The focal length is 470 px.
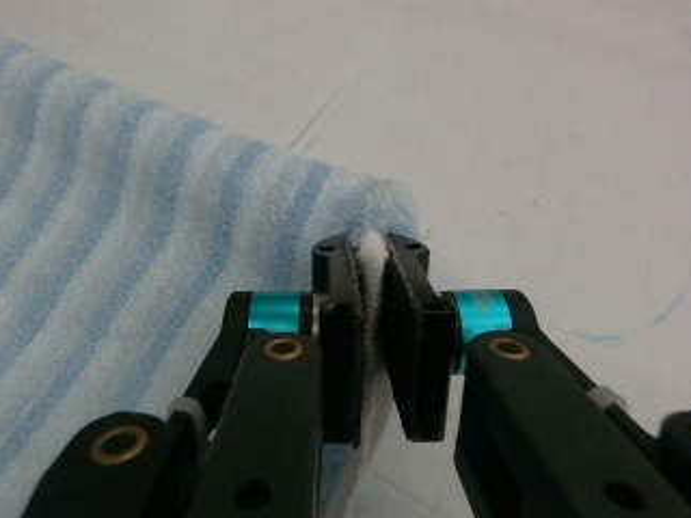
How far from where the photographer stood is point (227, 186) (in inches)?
4.82

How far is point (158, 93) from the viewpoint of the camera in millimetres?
185

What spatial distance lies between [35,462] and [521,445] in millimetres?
98

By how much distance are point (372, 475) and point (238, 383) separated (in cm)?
6.6

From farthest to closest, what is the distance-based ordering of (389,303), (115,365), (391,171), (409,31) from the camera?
(409,31)
(391,171)
(115,365)
(389,303)

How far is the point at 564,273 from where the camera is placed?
148 millimetres

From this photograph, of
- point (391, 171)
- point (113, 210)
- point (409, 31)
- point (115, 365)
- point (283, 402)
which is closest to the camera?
point (283, 402)

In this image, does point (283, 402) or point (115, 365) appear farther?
point (115, 365)

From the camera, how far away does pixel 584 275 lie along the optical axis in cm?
14.7

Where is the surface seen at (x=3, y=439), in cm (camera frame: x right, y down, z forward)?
(-7.6, 4.0, 10.0)

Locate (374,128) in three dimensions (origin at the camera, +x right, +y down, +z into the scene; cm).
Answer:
(1.1, -5.0, 17.9)

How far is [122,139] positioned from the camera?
140mm

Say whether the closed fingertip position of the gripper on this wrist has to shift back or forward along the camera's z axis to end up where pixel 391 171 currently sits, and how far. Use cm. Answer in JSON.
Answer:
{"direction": "forward", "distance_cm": 5.4}

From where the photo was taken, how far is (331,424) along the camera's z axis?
0.081 meters

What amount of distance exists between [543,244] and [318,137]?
86 millimetres

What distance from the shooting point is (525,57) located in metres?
0.205

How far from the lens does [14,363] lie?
0.114 meters

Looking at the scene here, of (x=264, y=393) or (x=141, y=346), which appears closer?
(x=264, y=393)

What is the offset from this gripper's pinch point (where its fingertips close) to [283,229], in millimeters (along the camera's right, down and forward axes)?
(-17, -14, 5)

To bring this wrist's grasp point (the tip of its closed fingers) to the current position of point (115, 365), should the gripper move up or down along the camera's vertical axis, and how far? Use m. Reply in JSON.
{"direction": "down", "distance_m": 0.020}

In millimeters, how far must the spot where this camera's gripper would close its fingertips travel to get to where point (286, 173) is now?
33

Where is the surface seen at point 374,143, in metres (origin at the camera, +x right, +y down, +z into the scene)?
(0.011, -0.043, 0.174)

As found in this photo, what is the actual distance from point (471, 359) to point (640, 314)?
98 mm

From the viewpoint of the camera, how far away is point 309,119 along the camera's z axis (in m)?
0.180

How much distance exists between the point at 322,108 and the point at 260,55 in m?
0.045

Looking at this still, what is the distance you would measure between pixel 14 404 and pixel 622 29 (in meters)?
0.271
